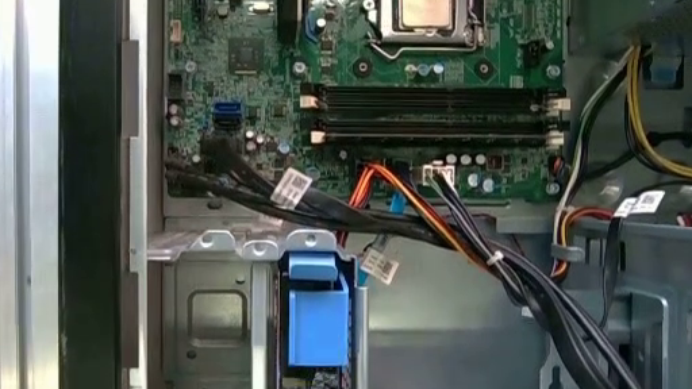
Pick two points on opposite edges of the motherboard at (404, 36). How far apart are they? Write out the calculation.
Physical size: about 24.5 cm
Edges: (168, 36), (564, 36)
Apparent size = 564 - 168 = 396 px
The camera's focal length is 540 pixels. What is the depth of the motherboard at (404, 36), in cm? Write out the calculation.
Distance = focal length * physical size / apparent size = 540 * 24.5 / 396 = 33.4 cm
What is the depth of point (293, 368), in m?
0.191
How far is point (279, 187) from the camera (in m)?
0.258
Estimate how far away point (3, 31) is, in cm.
34.0
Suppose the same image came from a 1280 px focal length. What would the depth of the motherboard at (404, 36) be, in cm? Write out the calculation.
Distance = focal length * physical size / apparent size = 1280 * 24.5 / 396 = 79.2 cm
